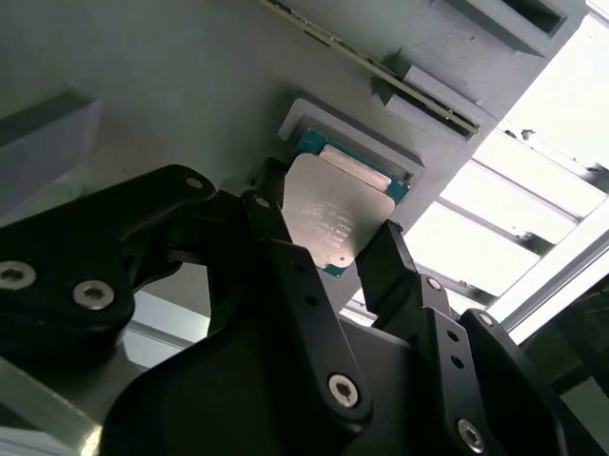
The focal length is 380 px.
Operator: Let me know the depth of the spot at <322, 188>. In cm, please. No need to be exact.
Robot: 14 cm.
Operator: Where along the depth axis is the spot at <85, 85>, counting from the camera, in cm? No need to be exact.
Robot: 15 cm.
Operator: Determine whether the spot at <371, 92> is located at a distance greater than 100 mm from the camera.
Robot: Yes.
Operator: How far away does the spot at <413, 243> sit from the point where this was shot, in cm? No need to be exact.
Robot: 19 cm.
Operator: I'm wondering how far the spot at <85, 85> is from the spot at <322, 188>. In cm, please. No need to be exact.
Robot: 10 cm.
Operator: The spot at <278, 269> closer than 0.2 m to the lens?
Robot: Yes.
